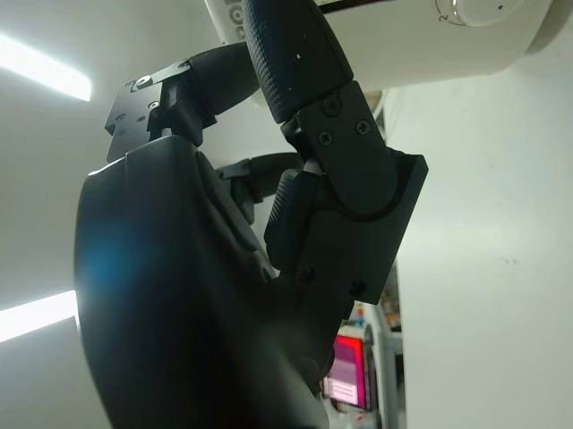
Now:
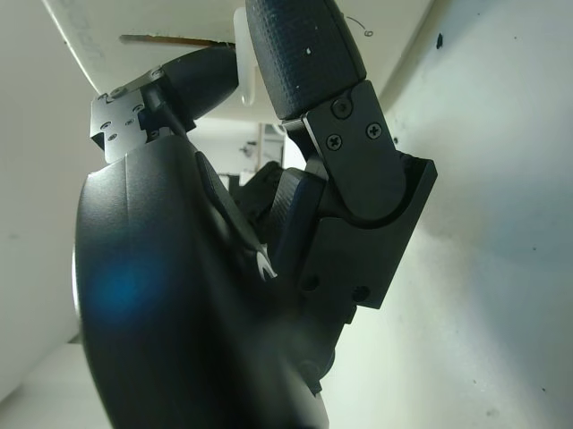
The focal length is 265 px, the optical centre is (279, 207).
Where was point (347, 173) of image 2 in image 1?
moved
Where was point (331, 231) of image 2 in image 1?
moved
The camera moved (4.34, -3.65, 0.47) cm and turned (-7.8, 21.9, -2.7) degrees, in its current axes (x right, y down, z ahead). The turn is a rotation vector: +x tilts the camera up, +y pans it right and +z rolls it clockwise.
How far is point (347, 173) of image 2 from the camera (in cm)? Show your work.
Match in image 1: it moved, so can't triangulate
Depth by eye ≈ 7.1 cm
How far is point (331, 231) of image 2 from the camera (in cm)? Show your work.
Match in image 1: it moved, so can't triangulate
Depth by eye ≈ 7.5 cm
